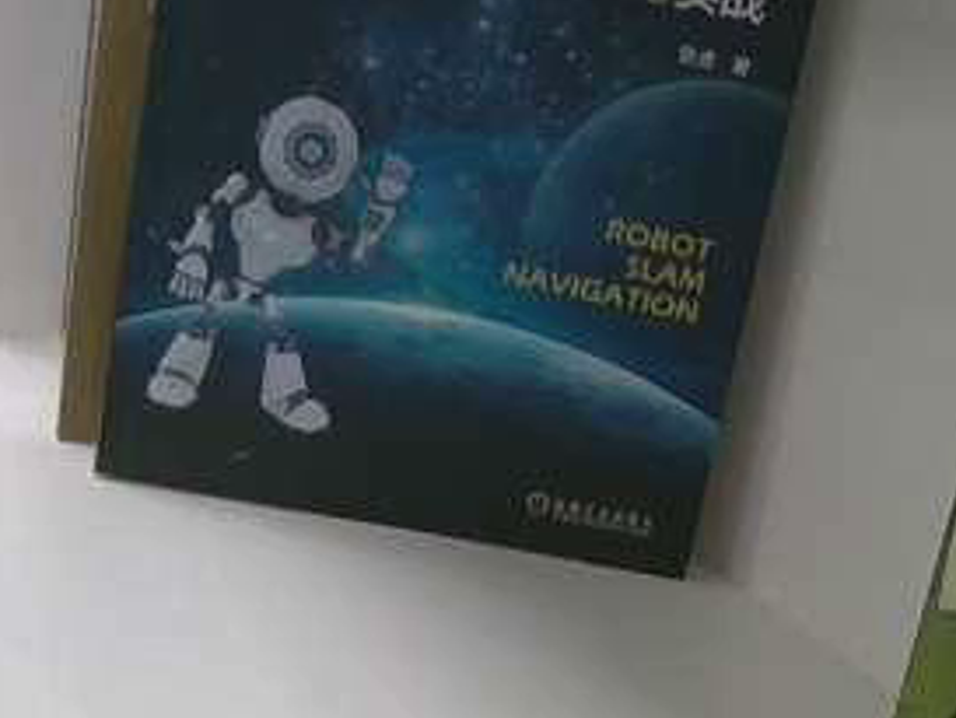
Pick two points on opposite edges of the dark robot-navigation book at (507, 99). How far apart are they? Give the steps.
Physical size: about 20.8 cm
Opposite edges: (100, 28), (787, 148)
Apparent size = sqrt((787 - 100)^2 + (148 - 28)^2) = 697 px
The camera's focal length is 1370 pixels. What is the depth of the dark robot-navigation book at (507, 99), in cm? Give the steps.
Depth = focal length * physical size / apparent size = 1370 * 20.8 / 697 = 40.9 cm
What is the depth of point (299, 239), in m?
0.40
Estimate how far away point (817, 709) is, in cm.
35.2
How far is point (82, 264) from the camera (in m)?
0.43
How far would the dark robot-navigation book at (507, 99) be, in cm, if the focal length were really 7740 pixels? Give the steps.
Depth = focal length * physical size / apparent size = 7740 * 20.8 / 697 = 231.0 cm
